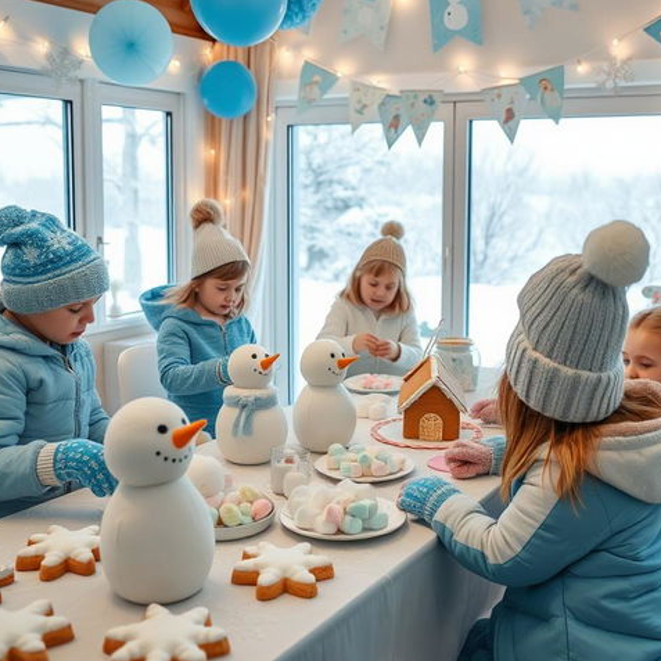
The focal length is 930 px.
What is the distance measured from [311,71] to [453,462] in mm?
2992

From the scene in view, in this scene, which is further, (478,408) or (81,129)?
(81,129)

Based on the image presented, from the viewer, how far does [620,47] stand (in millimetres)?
4011

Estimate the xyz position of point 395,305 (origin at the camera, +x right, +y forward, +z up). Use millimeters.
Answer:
(239, 3388, 92)

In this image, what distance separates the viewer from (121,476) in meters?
1.37

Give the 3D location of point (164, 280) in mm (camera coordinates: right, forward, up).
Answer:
(-871, 4880, 263)

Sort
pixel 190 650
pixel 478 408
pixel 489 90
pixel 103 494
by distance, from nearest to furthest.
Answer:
pixel 190 650, pixel 103 494, pixel 478 408, pixel 489 90

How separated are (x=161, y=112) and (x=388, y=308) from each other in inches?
80.6

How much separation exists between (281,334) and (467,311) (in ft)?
3.63

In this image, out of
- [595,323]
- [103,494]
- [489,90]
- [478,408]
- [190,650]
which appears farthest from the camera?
[489,90]

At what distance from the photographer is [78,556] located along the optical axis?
59.6 inches

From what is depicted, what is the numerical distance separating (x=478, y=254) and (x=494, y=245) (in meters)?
0.09

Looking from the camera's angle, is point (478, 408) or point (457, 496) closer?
point (457, 496)

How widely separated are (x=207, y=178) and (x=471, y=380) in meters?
2.66

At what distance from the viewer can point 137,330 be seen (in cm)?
457

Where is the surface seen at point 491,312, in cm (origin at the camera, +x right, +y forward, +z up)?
(81, 467, 9)

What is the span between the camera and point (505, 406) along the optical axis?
1602 millimetres

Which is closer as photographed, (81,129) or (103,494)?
(103,494)

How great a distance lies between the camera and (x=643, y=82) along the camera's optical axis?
4050 millimetres

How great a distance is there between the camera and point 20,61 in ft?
12.3

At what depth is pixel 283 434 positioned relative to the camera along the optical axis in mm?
2042

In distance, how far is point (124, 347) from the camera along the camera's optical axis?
168 inches

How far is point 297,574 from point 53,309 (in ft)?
2.72
